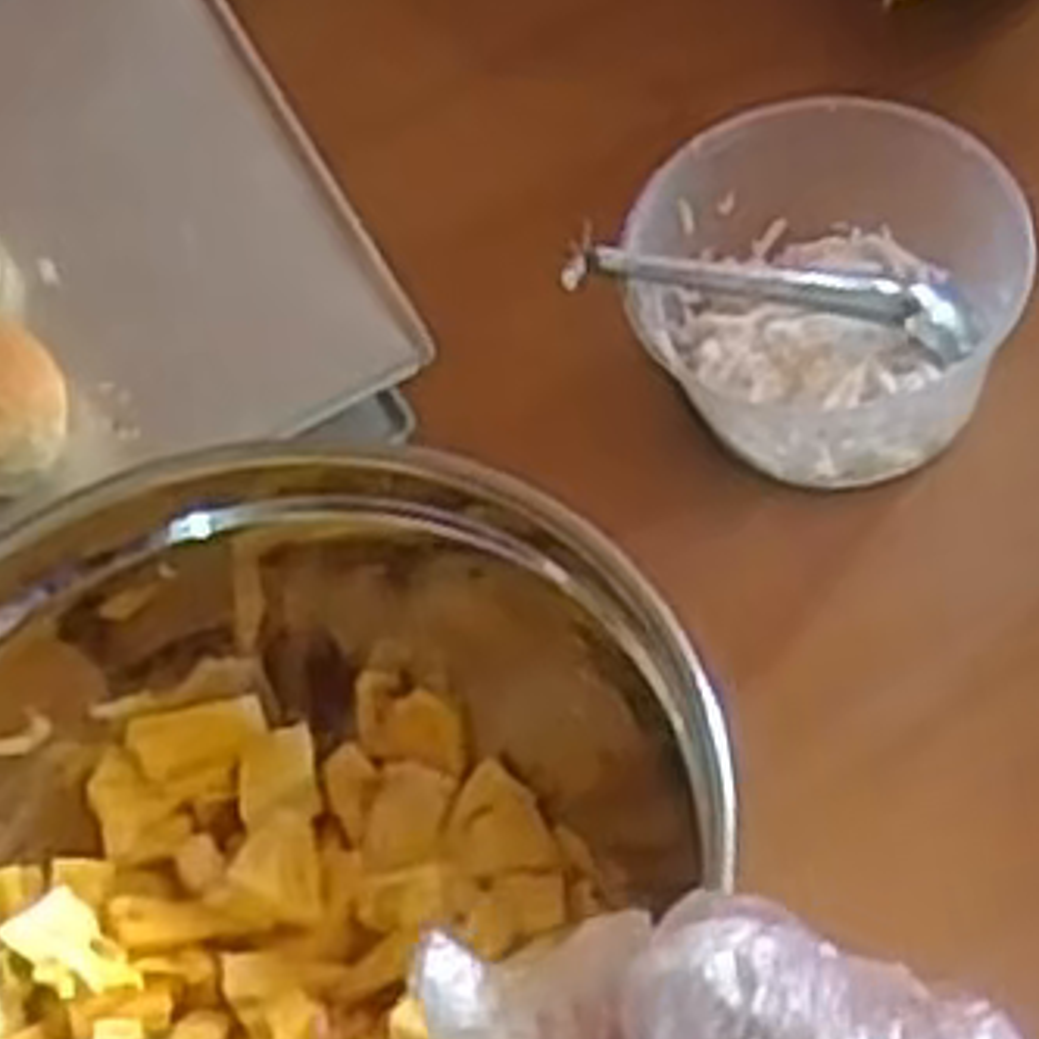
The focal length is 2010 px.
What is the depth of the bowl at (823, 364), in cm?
88.7
